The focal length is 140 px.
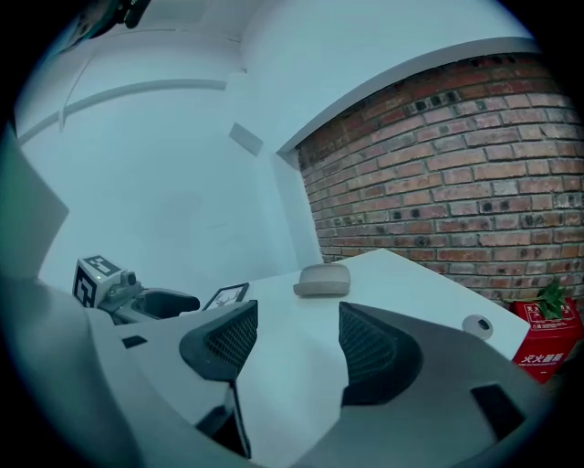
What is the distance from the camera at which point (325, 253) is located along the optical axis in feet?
2.956

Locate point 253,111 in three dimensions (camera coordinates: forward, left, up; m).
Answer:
(0.727, 0.266, 0.813)

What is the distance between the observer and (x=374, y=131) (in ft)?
1.535

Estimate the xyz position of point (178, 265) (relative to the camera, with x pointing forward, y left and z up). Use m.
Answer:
(0.572, 0.581, -0.167)

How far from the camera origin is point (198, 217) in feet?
2.118

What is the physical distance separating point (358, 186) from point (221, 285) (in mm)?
887

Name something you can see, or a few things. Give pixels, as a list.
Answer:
- case (322, 279)

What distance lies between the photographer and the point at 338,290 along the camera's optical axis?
0.340 m

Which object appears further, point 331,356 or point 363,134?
point 363,134

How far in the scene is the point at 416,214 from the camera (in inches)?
17.44

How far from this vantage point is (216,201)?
70.3 centimetres

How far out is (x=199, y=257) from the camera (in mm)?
639

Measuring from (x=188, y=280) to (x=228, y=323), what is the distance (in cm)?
75.2

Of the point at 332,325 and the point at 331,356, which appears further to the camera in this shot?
the point at 332,325

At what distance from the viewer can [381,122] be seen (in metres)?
0.430

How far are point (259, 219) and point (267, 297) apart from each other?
1.679ft

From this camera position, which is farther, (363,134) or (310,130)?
(310,130)

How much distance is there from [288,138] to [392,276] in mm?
787
